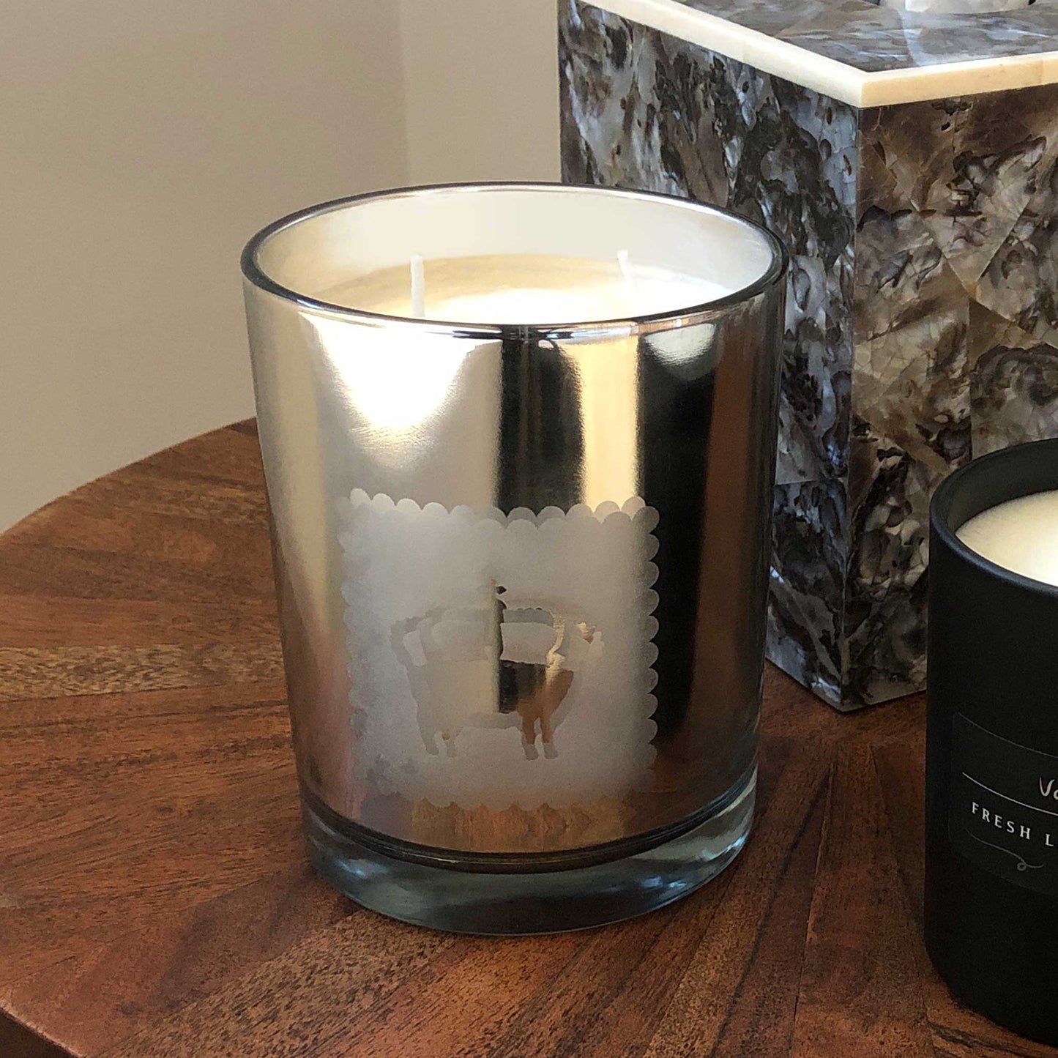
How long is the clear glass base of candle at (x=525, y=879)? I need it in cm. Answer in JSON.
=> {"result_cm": 8.1}
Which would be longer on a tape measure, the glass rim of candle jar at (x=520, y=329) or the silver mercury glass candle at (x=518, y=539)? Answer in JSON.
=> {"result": "silver mercury glass candle"}
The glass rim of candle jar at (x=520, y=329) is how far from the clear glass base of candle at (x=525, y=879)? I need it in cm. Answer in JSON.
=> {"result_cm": 11.2}
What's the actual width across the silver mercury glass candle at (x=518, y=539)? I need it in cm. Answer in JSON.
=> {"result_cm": 9.4}
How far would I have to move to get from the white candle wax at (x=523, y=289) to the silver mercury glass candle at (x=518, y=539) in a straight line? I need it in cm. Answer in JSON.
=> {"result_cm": 8.2}
